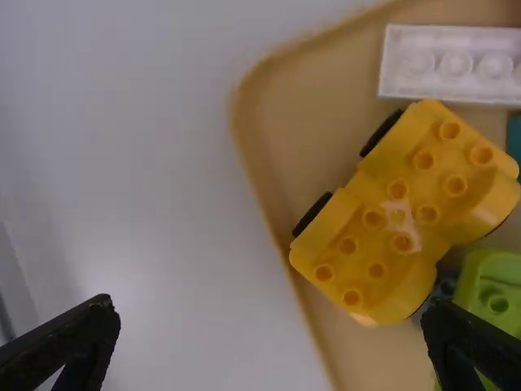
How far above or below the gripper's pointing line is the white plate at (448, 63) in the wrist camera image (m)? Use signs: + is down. -0.065
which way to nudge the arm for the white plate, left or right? right
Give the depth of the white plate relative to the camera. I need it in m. 0.145
